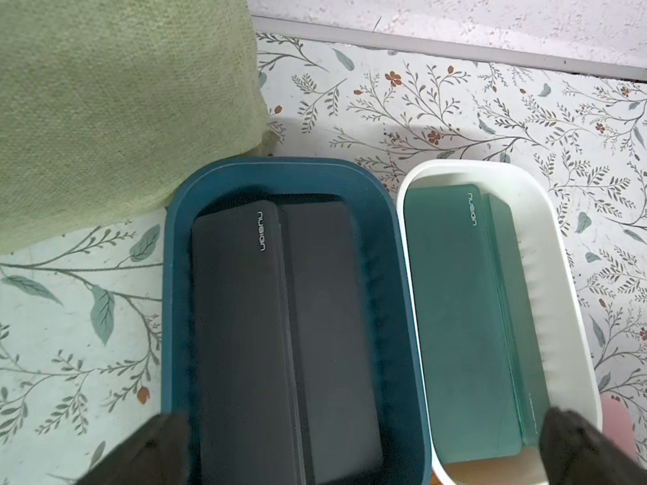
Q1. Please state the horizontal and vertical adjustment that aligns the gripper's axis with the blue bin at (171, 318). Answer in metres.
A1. 0.125 left, 0.077 down

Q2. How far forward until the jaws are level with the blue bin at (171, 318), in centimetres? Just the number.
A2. 12.6

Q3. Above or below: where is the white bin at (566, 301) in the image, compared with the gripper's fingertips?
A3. above

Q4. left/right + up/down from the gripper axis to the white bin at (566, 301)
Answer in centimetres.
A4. 16.7 right, 13.5 down

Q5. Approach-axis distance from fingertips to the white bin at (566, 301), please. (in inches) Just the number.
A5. 8.4

